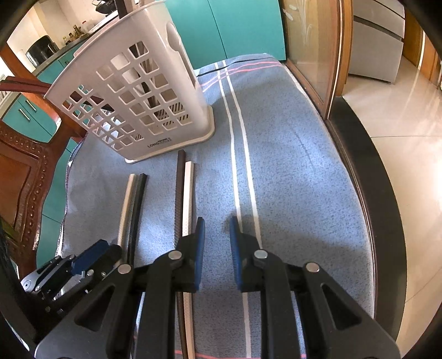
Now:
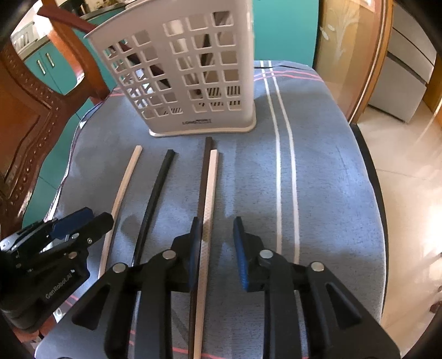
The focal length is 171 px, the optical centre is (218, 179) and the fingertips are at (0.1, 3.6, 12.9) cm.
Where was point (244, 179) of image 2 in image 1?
[205, 188]
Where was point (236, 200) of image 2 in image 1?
[199, 210]
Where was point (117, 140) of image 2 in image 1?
[101, 173]
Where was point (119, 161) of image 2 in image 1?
[105, 191]
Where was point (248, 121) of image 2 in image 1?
[205, 130]
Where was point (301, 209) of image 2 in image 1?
[260, 208]
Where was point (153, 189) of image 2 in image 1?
[133, 212]
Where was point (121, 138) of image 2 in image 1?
[103, 170]
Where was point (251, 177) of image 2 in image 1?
[211, 185]
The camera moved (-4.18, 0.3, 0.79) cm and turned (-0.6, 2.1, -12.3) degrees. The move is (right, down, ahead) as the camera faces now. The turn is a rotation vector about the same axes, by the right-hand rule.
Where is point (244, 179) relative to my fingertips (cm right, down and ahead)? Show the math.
In image 1: (205, 188)
Lens distortion: small
Corrected for the turn = (205, 188) rotated by (0.6, -2.1, 12.3) degrees = (197, 183)
Disparity in x = 197 − 244 = -47 px
Pixels from centre = 197 − 218 = -21 px
Depth = (focal length × move right − pixels from centre × move ahead) ÷ disparity = (171 × (-4.18) − (-21) × 0.79) ÷ (-47) = (-714.78 − (-16.59)) ÷ (-47) = -698.19 ÷ (-47) = 14.9 cm
Right of the camera = (x − centre x) × depth ÷ focal length = (244 − 218) × 14.9 ÷ 171 = 2.3 cm
Down from the camera = (y − centre y) × depth ÷ focal length = (179 − 179) × 14.9 ÷ 171 = 0.0 cm
From the fingertips = (right, down, depth) − fingertips = (2.3, 0.0, 14.9) − (0.1, 3.6, 12.9) = (2.2, -3.6, 2.0) cm
Between the fingers? no
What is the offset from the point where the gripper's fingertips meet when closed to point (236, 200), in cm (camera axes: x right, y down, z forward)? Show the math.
In image 1: (199, 210)
Lens distortion: small
Corrected for the turn = (199, 210) rotated by (0.6, -2.1, 12.3) degrees = (187, 203)
Disparity in x = 187 − 236 = -49 px
Pixels from centre = 187 − 218 = -31 px
Depth = (focal length × move right − pixels from centre × move ahead) ÷ disparity = (171 × (-4.18) − (-31) × 0.79) ÷ (-49) = (-714.78 − (-24.49)) ÷ (-49) = -690.29 ÷ (-49) = 14.1 cm
Right of the camera = (x − centre x) × depth ÷ focal length = (236 − 218) × 14.1 ÷ 171 = 1.5 cm
Down from the camera = (y − centre y) × depth ÷ focal length = (200 − 179) × 14.1 ÷ 171 = 1.7 cm
From the fingertips = (right, down, depth) − fingertips = (1.5, 1.7, 14.1) − (0.1, 3.6, 12.9) = (1.4, -1.9, 1.2) cm
Between the fingers? no
